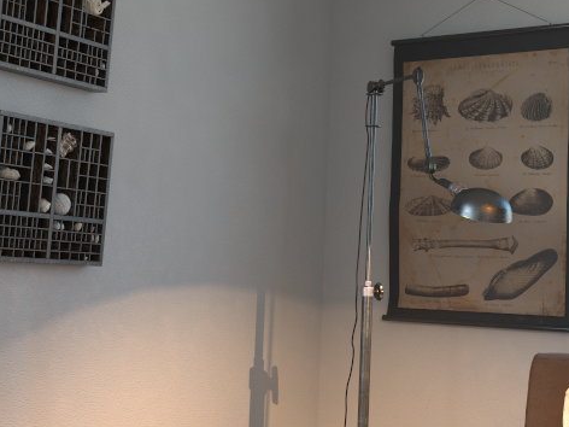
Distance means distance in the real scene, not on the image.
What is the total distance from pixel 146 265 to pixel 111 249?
7.2 inches

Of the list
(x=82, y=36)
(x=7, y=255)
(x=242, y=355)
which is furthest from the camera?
(x=242, y=355)

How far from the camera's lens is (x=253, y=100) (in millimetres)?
4066

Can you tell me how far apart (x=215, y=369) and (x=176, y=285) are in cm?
39

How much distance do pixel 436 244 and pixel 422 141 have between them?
41cm

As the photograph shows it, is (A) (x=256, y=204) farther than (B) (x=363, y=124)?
No

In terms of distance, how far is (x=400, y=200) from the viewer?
4.29 metres

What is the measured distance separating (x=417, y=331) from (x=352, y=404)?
0.42 m

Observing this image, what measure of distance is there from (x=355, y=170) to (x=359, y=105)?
27 cm

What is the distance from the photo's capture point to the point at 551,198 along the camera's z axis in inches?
156

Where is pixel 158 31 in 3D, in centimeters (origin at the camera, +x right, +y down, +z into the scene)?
(-43, -61, 358)

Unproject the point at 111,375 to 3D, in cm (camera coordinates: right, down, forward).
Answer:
(-55, 52, 339)

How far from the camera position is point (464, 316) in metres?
4.12

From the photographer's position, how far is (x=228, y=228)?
12.9ft

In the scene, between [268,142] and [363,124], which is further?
[363,124]

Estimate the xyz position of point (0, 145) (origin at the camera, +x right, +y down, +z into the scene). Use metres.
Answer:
(-0.78, -0.19, 2.90)

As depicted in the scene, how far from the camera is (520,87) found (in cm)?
406

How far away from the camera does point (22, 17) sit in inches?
117

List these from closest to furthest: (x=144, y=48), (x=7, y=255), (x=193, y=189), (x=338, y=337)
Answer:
(x=7, y=255) → (x=144, y=48) → (x=193, y=189) → (x=338, y=337)

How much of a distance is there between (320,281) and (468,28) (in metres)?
1.19

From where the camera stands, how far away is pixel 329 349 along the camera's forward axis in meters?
4.46

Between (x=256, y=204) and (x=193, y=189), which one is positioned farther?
(x=256, y=204)

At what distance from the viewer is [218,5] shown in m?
3.87
